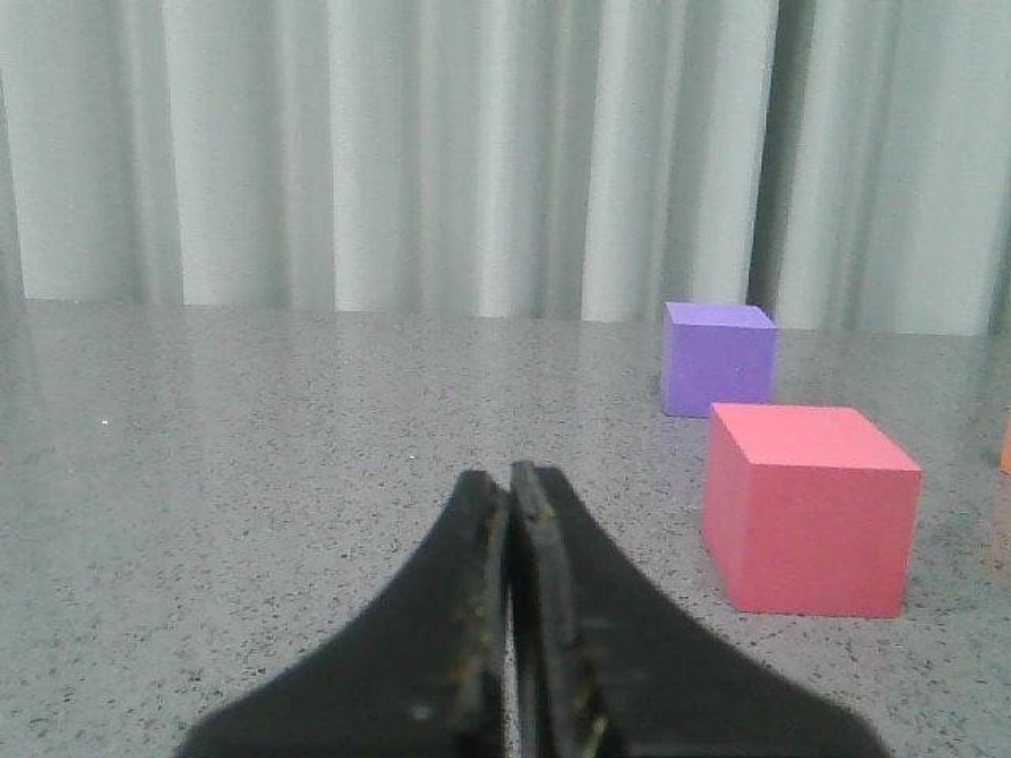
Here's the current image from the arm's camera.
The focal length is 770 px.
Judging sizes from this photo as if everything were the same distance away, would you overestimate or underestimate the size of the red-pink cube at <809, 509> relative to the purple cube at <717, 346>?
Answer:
overestimate
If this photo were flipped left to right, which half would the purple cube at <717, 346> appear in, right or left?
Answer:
left
